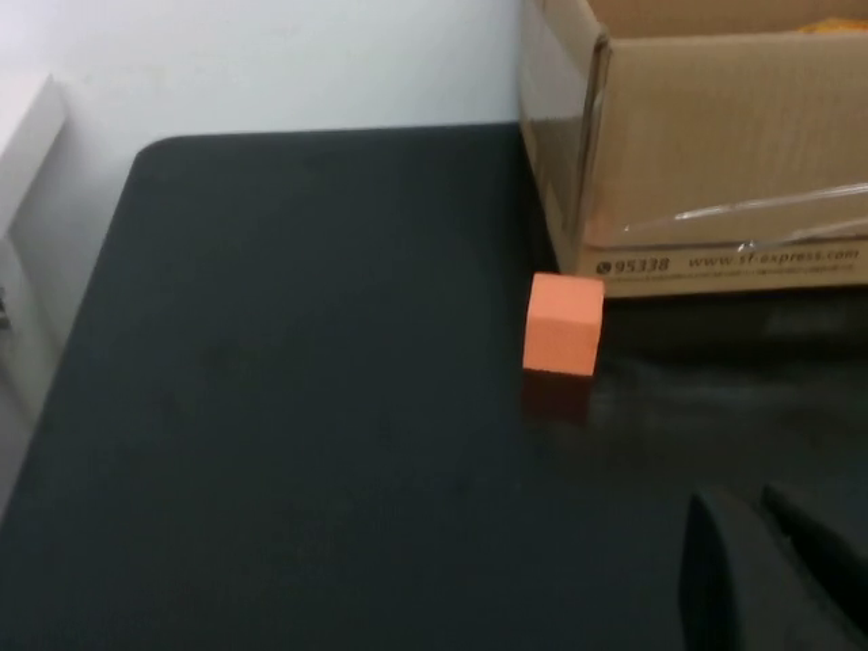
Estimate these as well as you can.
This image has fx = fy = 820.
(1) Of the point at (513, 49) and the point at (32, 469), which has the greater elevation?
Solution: point at (513, 49)
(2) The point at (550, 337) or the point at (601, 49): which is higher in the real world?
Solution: point at (601, 49)
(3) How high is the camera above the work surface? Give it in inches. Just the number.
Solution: 12.1
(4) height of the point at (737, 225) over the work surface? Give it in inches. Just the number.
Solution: 2.1
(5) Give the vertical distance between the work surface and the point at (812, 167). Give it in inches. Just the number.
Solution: 3.5
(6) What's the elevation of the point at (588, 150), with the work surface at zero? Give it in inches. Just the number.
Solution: 4.0
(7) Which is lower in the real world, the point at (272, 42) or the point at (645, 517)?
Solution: point at (645, 517)
